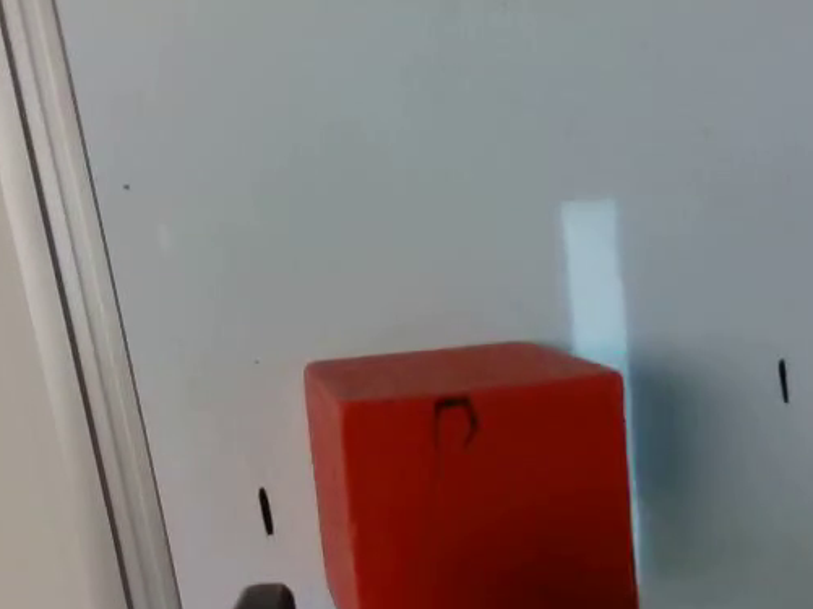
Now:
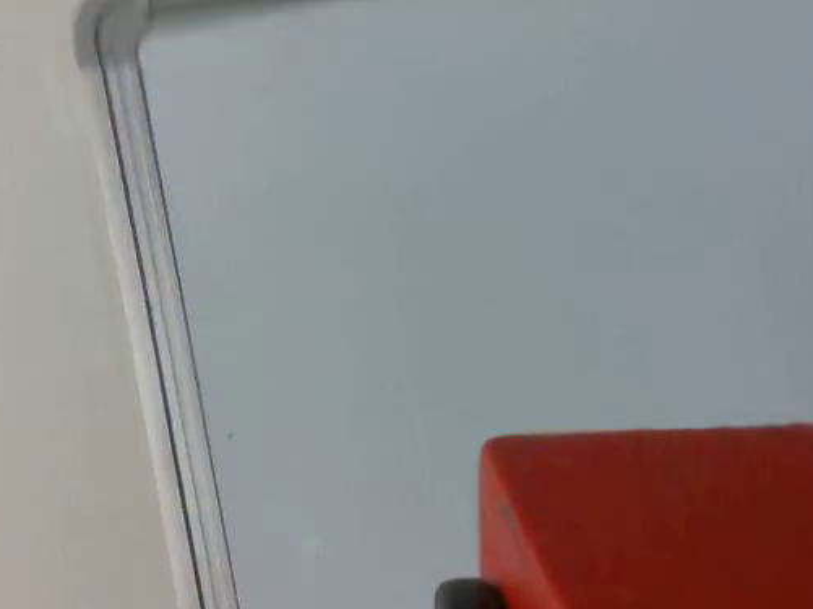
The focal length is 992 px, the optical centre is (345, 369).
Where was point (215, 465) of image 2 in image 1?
[117, 257]
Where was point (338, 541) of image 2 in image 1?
[294, 373]
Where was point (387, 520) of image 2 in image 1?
[363, 346]
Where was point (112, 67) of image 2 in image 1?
out of view
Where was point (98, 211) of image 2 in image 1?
out of view
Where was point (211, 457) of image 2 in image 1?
[112, 245]
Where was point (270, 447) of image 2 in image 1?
[200, 234]
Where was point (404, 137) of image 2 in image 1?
out of view
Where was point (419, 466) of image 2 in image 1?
[413, 272]
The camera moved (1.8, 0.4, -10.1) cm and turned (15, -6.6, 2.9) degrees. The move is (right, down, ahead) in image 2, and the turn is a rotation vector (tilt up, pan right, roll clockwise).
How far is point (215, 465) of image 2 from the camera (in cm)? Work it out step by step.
Same point in image 1: (117, 257)
Lens distortion: small
Without the rotation = (117, 257) rotated by (-15, 6.6, -2.9) degrees = (236, 527)
Parallax in y = 527 - 465 = 62 px
Pixels from centre = 527 - 369 = 158 px
Depth = (focal length * move down - pixels from centre * move ahead) / parallax = (992 * 0.4 - 158 * (-10.1)) / 62 = (396.8 - (-1595.8)) / 62 = 1992.6 / 62 = 32.1 cm
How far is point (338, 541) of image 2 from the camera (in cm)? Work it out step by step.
Same point in image 1: (294, 373)
Lens distortion: small
Without the rotation = (294, 373) rotated by (-15, 6.6, -2.9) degrees = (416, 639)
Parallax in y = 639 - 541 = 98 px
Pixels from centre = 639 - 369 = 270 px
Depth = (focal length * move down - pixels from centre * move ahead) / parallax = (992 * 0.4 - 270 * (-10.1)) / 98 = (396.8 - (-2727)) / 98 = 3123.8 / 98 = 31.9 cm
